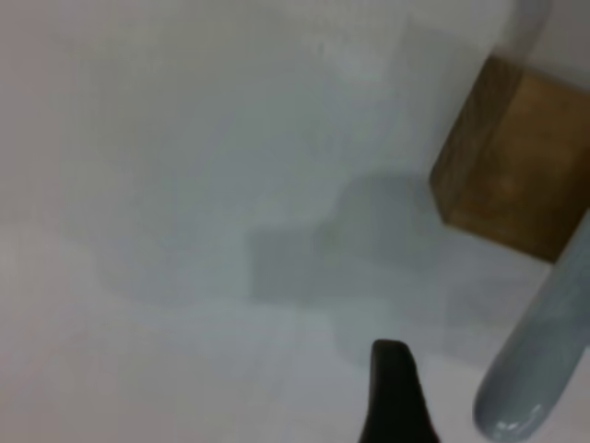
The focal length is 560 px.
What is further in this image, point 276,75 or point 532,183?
point 276,75

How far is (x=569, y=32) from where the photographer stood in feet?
0.468

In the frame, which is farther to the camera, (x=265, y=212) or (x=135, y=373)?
(x=135, y=373)

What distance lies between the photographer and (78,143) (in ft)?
0.551

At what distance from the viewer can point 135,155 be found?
16.7 cm

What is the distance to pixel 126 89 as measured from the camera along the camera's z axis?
16.0 cm

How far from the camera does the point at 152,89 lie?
159 mm

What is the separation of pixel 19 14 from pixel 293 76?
7.8 cm

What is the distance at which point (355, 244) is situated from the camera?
16.9 centimetres

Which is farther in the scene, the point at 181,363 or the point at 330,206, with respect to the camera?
the point at 181,363

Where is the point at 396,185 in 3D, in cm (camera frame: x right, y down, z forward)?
(3.1, -1.2, 16.1)

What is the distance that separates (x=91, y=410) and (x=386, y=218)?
12.7cm

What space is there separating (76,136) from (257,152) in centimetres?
5.4

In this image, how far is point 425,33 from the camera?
0.146m

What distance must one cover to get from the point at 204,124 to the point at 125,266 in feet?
0.179

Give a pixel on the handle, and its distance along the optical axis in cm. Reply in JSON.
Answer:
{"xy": [544, 360], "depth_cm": 10.7}

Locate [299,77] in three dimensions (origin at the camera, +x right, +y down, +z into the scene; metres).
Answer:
(0.002, -0.041, 0.154)

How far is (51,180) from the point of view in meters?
0.173
